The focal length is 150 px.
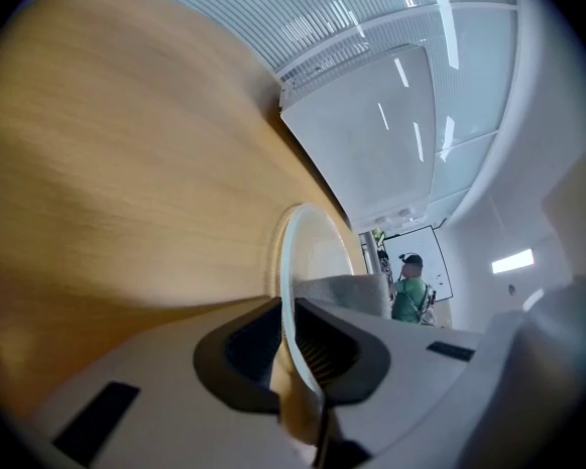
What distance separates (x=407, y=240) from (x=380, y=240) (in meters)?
0.760

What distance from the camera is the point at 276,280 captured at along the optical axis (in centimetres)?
13.4

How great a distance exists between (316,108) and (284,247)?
20.3 centimetres

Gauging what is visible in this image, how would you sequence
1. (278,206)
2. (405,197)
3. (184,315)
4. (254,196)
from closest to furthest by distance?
(184,315) < (254,196) < (278,206) < (405,197)

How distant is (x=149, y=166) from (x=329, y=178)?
297mm

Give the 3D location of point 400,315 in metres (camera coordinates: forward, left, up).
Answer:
(1.255, -1.066, -0.802)

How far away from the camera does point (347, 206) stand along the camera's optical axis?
1.261ft

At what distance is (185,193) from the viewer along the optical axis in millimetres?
77

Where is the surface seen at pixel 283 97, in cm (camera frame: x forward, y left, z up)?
(22.5, 1.4, 25.7)

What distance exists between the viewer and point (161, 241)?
6.1 centimetres

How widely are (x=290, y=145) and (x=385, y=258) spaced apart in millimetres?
1672

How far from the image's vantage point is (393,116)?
0.593 feet

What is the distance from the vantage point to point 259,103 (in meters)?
0.198

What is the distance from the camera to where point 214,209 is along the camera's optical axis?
3.66 inches

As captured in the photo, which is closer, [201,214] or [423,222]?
[201,214]

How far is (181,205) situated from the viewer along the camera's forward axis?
7.4cm

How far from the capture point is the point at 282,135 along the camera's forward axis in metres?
0.236

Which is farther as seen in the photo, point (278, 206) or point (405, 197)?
point (405, 197)

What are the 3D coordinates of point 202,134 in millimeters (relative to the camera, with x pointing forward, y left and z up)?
(95, 71, 79)

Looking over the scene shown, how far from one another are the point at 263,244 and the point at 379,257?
65.90 inches

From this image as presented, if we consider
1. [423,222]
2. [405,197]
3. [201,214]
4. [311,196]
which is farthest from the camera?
[423,222]

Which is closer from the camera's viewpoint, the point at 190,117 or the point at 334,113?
the point at 190,117

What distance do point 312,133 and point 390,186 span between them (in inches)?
9.03
